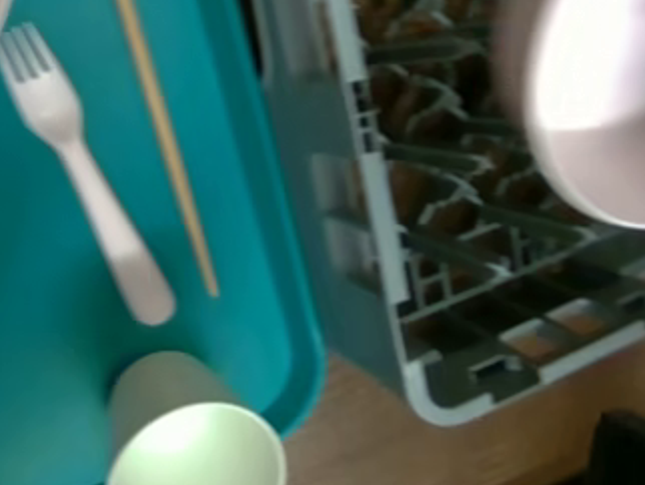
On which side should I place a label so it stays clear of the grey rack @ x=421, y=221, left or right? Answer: left
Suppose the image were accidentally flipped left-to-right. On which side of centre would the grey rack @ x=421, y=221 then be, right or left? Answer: left
